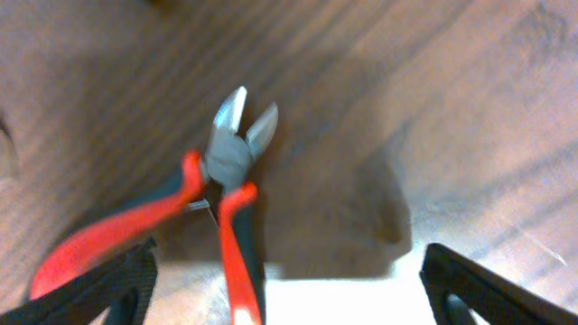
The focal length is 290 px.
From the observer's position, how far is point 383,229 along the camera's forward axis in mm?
103

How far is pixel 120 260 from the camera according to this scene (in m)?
0.08

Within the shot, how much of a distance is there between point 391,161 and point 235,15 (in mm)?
70

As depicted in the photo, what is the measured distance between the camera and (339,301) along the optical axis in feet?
0.35

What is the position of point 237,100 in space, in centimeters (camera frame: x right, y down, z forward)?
(-1.5, -1.9, 9.4)

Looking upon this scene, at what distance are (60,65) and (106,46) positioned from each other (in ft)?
0.06

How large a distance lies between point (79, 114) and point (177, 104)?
3.3 cm

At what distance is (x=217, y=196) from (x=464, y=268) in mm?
75

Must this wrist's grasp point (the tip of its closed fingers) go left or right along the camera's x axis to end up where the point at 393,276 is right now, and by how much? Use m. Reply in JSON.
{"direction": "right", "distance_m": 0.039}

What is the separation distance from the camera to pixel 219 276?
10.6 cm

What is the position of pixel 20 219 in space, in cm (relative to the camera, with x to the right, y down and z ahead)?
(-9.4, 2.1, 10.3)

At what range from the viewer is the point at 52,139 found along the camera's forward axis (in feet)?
0.32

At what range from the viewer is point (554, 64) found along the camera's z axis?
0.312 ft

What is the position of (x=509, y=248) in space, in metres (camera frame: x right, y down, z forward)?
(0.080, 0.031, 0.104)

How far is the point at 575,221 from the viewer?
10.3cm

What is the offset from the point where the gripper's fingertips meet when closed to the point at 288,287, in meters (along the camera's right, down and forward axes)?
(0.001, 0.011, 0.011)

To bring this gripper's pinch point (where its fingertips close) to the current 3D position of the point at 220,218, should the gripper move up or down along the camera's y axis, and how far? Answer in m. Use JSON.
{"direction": "up", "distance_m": 0.017}

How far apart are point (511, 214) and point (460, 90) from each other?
1.88 inches

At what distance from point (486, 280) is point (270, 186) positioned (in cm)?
6.5

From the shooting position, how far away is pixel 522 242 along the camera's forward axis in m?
0.10

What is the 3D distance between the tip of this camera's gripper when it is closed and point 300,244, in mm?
12

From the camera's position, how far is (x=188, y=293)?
107 millimetres
